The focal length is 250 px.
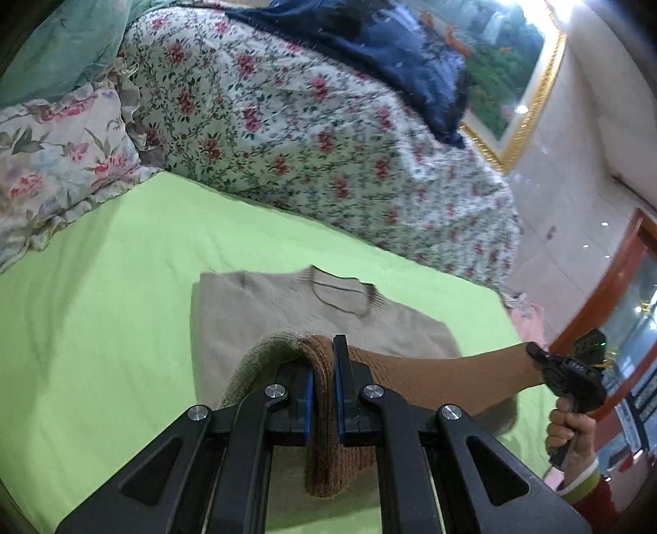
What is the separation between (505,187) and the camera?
71.8 centimetres

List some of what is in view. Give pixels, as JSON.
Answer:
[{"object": "green sheet", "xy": [102, 308]}]

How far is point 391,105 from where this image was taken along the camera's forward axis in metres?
0.435

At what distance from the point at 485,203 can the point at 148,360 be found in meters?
0.939

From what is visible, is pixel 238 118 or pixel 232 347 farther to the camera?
pixel 238 118

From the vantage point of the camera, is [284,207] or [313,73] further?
[284,207]

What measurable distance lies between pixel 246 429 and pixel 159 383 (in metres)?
0.200

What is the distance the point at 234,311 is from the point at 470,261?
0.813 m

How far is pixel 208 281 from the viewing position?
295 millimetres

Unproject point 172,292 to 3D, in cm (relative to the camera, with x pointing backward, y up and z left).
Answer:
(-27.3, -2.0, 18.7)

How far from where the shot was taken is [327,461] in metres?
0.089

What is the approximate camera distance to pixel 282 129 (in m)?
0.408

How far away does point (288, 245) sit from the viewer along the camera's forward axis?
1.484ft

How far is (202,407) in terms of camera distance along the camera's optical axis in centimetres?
6.8

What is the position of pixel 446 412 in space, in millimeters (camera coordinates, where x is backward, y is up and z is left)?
(-66, -43, -39)

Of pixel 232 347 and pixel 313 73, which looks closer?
pixel 232 347

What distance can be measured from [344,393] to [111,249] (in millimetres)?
350

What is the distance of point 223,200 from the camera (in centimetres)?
44.1
